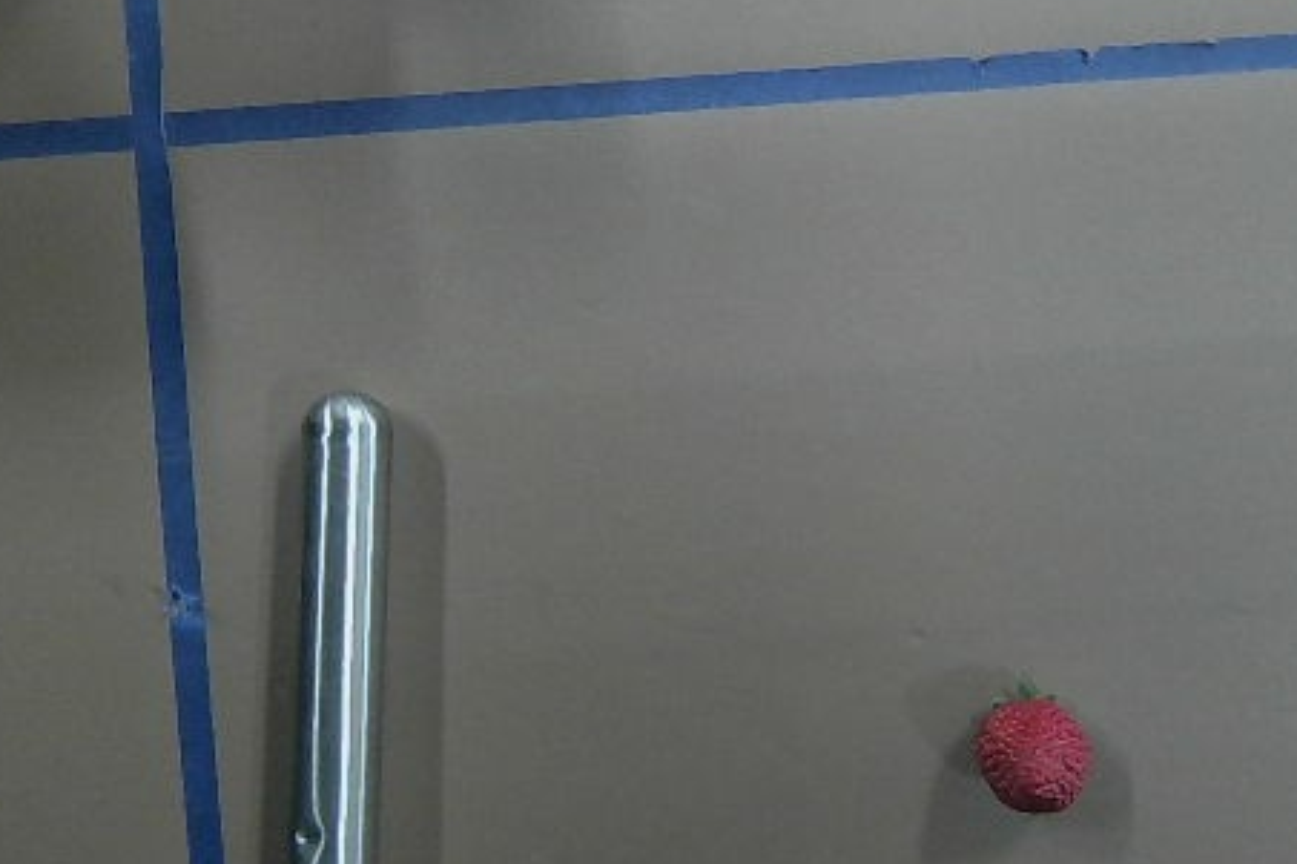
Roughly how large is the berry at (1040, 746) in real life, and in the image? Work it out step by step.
Physical size ≈ 2.9 cm
Endpoints: (994, 793), (1071, 716)
Size in pixels = √((1071 - 994)² + (793 - 716)²) = 109 px
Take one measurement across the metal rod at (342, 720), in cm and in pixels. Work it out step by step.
Physical size ≈ 2.0 cm
Endpoints: (299, 719), (377, 722)
Size in pixels = √((377 - 299)² + (722 - 719)²) = 78 px
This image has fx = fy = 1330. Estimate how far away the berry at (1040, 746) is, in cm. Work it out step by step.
Depth = focal length × physical size / size in pixels = 1330 × 2.9 / 109 = 35.4 cm
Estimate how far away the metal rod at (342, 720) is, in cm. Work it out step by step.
Depth = focal length × physical size / size in pixels = 1330 × 2.0 / 78 = 34.1 cm
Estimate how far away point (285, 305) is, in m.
0.38
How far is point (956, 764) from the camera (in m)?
0.38
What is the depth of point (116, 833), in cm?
37.5
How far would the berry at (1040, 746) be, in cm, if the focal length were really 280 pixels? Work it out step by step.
Depth = focal length × physical size / size in pixels = 280 × 2.9 / 109 = 7.4 cm
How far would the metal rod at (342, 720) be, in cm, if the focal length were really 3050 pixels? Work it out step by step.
Depth = focal length × physical size / size in pixels = 3050 × 2.0 / 78 = 78.2 cm
